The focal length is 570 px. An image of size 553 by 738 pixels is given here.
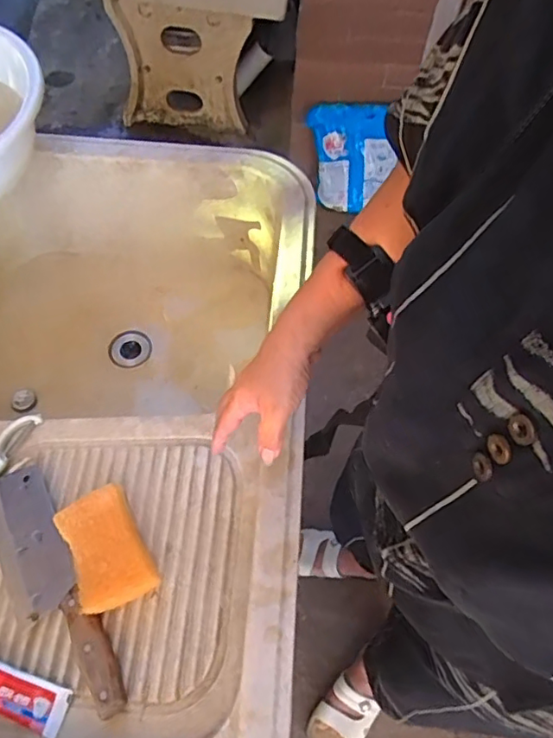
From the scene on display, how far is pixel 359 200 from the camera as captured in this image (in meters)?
1.700

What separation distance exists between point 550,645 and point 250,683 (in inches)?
11.94

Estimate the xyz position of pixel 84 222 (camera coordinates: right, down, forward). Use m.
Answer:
(-0.307, -0.234, 0.904)

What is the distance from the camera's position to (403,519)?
33.3 cm

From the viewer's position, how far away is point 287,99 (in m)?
2.049

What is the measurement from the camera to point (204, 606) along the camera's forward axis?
1.783 feet

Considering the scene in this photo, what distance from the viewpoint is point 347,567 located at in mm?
1169

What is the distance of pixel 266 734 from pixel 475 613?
271 mm

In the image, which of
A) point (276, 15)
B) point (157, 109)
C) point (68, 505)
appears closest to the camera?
point (68, 505)

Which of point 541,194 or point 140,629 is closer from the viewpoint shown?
point 541,194

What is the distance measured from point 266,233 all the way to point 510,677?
678 millimetres

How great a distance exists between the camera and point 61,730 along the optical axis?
52.3cm

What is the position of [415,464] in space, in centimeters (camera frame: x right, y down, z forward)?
(7.8, 5.4, 31.9)

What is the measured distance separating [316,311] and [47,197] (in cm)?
61.3

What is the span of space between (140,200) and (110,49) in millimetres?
1798

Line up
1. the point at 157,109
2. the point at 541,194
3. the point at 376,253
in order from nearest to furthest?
1. the point at 541,194
2. the point at 376,253
3. the point at 157,109

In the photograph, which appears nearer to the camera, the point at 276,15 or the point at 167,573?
the point at 167,573

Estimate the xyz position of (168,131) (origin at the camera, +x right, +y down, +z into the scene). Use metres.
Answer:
(-0.375, -0.821, 1.958)

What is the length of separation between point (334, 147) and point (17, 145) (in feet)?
3.745

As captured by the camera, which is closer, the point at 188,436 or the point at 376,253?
the point at 376,253

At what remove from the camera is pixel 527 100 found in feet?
0.809

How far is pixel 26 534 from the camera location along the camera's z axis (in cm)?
60.8

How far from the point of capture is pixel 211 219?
2.906 feet
